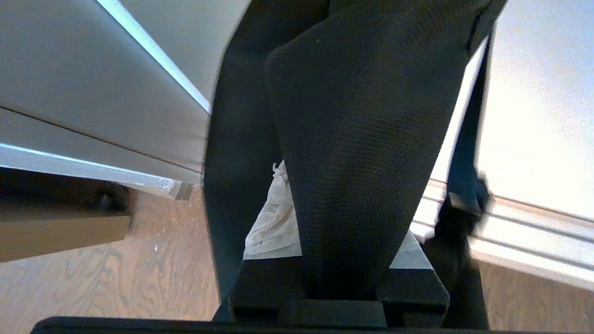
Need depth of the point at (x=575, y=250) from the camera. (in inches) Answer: From where the picture was taken, the point at (x=575, y=250) is about 18.8 in away.
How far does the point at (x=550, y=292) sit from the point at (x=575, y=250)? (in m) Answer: A string stretched from the point at (x=575, y=250) to the point at (x=550, y=292) would measure 0.111 m.
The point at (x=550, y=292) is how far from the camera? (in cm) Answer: From where the picture was taken, the point at (x=550, y=292) is about 53.8 cm away.
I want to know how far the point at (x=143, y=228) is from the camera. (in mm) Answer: The point at (x=143, y=228) appears at a camera distance of 546 mm.
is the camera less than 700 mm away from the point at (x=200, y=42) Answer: yes
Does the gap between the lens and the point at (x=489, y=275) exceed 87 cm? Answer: no
